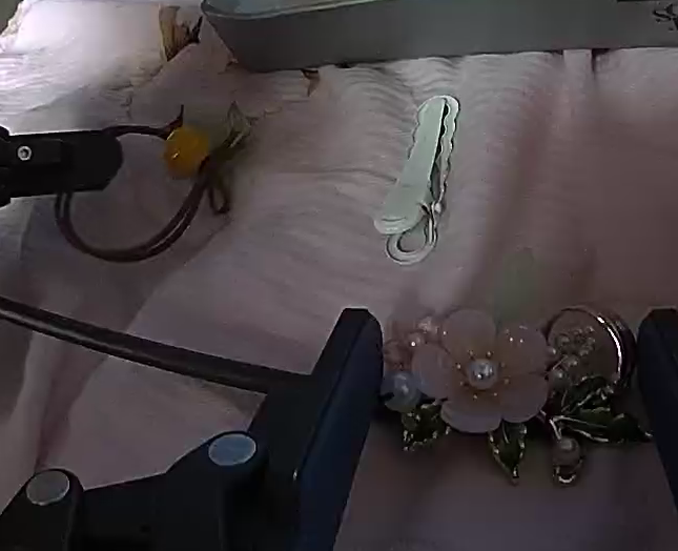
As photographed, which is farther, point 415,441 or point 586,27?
point 586,27

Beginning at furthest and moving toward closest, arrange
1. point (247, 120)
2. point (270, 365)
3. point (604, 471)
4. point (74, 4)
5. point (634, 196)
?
point (74, 4), point (247, 120), point (270, 365), point (634, 196), point (604, 471)

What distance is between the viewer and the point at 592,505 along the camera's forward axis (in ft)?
0.31

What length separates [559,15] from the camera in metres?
0.15

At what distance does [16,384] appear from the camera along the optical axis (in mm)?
178

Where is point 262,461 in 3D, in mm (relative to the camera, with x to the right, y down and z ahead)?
(-11, 24, 82)

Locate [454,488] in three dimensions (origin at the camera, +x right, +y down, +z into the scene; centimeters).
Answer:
(1.8, 3.8, 10.9)

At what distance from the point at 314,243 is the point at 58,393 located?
83 mm

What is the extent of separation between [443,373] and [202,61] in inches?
8.06

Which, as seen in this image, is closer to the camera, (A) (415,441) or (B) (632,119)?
(A) (415,441)

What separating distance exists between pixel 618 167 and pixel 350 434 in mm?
85

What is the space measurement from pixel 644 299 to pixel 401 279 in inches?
2.22

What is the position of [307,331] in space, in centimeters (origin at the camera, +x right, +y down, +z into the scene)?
(-0.8, 1.3, 15.1)

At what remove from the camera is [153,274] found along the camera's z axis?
20.2 centimetres

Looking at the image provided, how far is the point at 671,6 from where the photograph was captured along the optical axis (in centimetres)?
12.8

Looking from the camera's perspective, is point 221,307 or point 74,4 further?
point 74,4

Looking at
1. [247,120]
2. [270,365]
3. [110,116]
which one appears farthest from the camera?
[110,116]

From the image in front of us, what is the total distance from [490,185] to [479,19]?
0.05 m

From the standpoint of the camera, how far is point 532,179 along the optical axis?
148mm

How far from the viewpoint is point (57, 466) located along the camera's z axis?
144 millimetres

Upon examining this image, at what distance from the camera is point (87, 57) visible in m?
0.34

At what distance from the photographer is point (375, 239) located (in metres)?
0.16

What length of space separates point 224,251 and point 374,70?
0.256 feet
